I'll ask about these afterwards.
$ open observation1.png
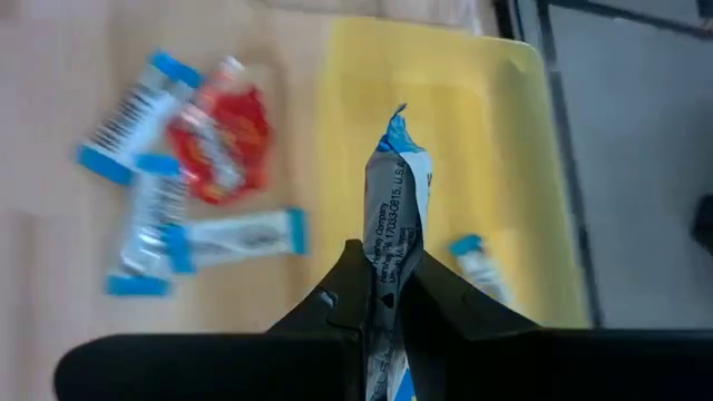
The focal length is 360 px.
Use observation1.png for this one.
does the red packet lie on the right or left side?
left
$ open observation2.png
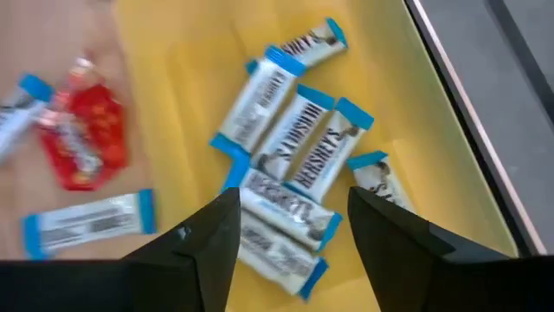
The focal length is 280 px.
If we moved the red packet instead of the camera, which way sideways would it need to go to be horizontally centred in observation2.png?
right
